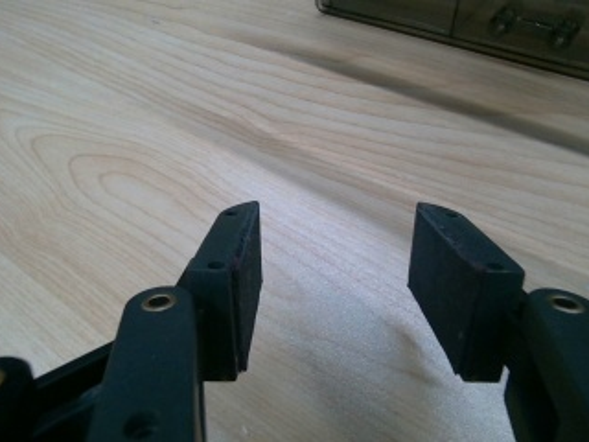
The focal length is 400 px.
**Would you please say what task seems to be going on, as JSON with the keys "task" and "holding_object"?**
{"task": "unclear; the gripper is open above the surface", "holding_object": false}

**how far the spot at pixel [514, 78] from the spot at pixel [378, 314]
I need it in cm. Just the number.**
13.7

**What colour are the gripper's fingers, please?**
Black

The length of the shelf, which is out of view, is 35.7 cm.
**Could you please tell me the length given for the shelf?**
The shelf's length is given as 35.7 cm.

**Would you say the spot at pixel [341, 306] is behind the spot at pixel [424, 295], depth-wise, from the camera's view? Answer yes or no.**
Yes.

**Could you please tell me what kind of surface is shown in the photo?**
A light wood-grain surface

**Tell me how far into the scene the spot at pixel [135, 336] sits, measured from the camera. I need it in cm. Just the number.**
6.1

